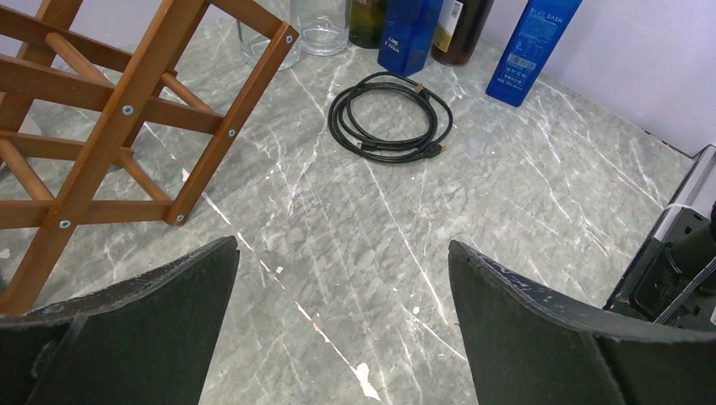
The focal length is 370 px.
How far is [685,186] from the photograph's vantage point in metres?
0.52

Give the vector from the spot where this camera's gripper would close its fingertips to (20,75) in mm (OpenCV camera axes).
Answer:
(-189, -93, 60)

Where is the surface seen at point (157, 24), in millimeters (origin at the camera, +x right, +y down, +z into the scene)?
(-134, -121, 242)

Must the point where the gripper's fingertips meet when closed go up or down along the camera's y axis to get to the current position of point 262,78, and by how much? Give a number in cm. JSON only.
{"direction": "up", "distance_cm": 13.7}

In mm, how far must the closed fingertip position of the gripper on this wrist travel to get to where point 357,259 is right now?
240

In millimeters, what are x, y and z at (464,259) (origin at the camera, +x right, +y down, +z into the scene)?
(38, 19, 127)

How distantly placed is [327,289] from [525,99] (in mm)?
465

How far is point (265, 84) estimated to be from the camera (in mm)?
353

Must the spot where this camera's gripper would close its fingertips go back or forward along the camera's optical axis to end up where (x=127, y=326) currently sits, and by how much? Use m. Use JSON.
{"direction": "back", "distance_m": 0.072}

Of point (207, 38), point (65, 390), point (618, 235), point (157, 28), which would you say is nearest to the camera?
point (65, 390)

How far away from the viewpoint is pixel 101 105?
0.838 feet

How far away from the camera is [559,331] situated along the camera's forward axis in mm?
69

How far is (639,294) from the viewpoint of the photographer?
389mm

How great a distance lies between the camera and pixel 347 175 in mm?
452

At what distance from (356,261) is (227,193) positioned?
16.7 cm

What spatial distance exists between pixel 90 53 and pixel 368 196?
30.4 centimetres

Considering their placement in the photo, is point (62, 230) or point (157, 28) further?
point (62, 230)

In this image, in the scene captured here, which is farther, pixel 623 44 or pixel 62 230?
pixel 623 44

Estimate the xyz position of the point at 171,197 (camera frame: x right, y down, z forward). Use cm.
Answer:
(-20.6, -0.8, 40.3)

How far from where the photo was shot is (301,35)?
58.4 cm

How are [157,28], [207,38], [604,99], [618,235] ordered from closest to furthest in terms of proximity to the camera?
[157,28]
[618,235]
[207,38]
[604,99]

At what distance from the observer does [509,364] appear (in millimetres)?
91

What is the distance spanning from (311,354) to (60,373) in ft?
0.93

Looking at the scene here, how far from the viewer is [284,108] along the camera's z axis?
0.51 metres

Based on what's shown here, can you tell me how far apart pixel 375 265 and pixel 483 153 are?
241 mm

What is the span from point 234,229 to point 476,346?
1.061 ft

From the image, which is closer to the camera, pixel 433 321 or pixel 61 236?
pixel 61 236
